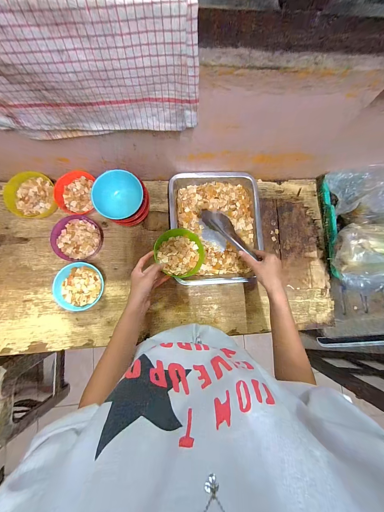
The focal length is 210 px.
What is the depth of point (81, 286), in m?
0.501
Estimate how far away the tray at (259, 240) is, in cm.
58.2
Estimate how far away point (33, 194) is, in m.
0.530
